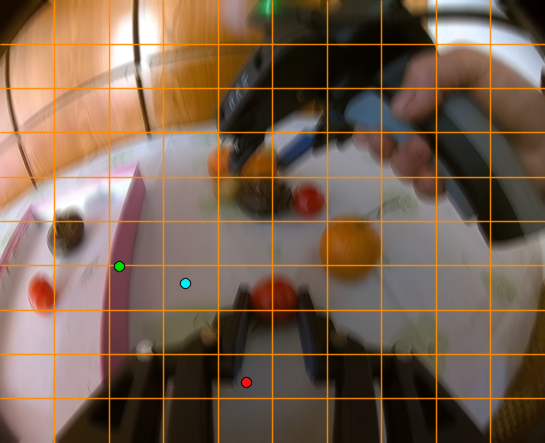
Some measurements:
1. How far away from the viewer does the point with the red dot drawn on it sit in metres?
0.084
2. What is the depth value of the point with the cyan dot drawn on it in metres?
0.128
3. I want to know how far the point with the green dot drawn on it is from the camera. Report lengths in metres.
0.109
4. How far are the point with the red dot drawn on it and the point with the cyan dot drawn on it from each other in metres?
0.073
